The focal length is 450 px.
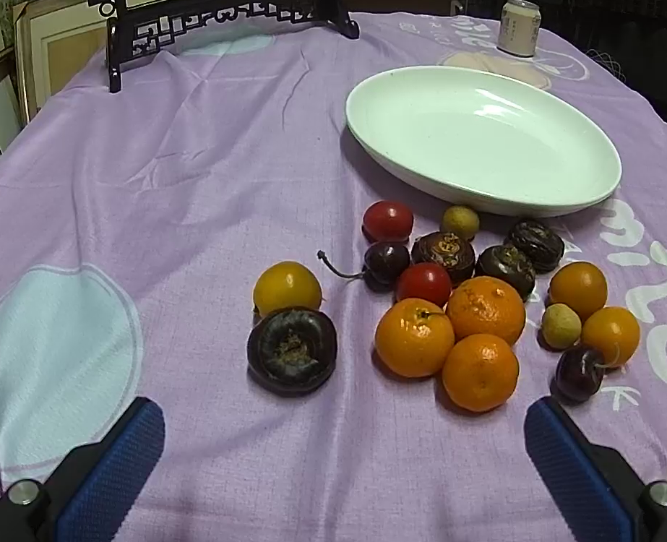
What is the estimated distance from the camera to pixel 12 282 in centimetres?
26.9

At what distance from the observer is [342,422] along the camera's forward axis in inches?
8.06

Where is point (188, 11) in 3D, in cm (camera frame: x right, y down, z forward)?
(-21.9, -38.7, 55.9)

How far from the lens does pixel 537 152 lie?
1.251 ft

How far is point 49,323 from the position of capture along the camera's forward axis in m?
0.240

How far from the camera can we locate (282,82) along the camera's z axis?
0.481 metres

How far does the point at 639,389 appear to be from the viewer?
21.0cm

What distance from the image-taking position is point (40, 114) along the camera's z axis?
474mm

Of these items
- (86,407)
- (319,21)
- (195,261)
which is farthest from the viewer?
(319,21)

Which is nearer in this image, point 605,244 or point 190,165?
point 605,244

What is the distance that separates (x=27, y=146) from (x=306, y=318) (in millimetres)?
428

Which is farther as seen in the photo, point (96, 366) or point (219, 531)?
point (96, 366)

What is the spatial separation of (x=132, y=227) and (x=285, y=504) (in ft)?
0.744

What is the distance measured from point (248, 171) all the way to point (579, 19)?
1.343 m

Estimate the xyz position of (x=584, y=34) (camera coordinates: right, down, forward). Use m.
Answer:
(0.808, -0.771, 1.124)

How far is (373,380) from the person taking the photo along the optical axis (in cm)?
22.4

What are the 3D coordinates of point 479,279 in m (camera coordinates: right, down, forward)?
(0.080, 0.004, 0.234)

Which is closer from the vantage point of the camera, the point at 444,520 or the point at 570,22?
the point at 444,520

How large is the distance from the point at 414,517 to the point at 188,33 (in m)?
0.681

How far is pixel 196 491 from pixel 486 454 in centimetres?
13.6

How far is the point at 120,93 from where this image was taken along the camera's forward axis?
20.05 inches

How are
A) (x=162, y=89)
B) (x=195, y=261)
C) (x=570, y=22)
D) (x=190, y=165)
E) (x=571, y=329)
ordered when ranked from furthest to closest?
(x=570, y=22) > (x=162, y=89) > (x=190, y=165) > (x=195, y=261) > (x=571, y=329)

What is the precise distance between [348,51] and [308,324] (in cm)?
50.5
